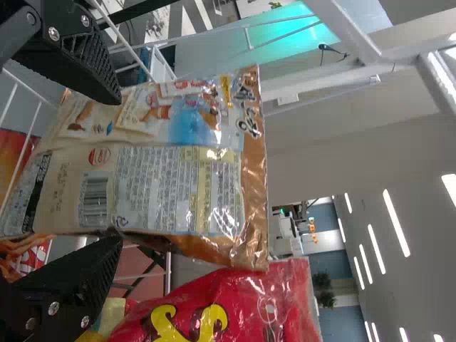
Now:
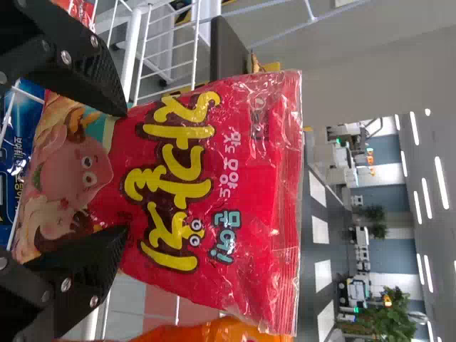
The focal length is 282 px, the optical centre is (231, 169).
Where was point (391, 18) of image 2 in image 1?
[325, 118]
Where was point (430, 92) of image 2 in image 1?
[362, 177]
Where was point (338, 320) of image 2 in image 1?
out of view
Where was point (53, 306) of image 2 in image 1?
on the gripper
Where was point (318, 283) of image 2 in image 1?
out of view
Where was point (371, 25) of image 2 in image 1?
[310, 122]
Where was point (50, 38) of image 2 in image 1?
on the gripper
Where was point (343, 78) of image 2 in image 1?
[289, 165]
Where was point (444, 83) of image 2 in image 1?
[372, 170]
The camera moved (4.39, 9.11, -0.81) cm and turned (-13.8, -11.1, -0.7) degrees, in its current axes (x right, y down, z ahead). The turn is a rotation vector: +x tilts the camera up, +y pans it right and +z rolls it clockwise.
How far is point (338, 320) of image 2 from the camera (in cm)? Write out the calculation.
Match in image 1: out of view, so can't triangulate
Estimated depth ≈ 660.7 cm
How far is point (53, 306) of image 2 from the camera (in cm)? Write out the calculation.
Match in image 1: it moves with the camera, so can't triangulate
Estimated depth ≈ 11.7 cm
